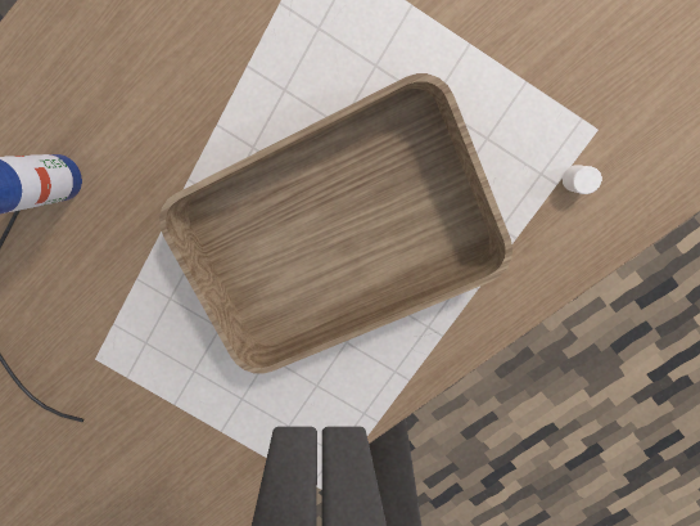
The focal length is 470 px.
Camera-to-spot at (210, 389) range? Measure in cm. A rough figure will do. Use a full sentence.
Measured from the camera, the spot at (210, 389) is 50 centimetres away.
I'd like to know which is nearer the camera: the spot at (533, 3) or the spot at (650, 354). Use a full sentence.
The spot at (533, 3) and the spot at (650, 354) differ in depth, and the closer of them is the spot at (533, 3).
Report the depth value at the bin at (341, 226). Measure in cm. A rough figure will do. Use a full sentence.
By my estimate, the bin at (341, 226) is 44 centimetres from the camera.
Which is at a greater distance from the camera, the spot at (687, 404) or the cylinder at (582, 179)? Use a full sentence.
As for the spot at (687, 404) and the cylinder at (582, 179), the farther away is the spot at (687, 404).
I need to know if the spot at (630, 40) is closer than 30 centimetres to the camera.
Nope.
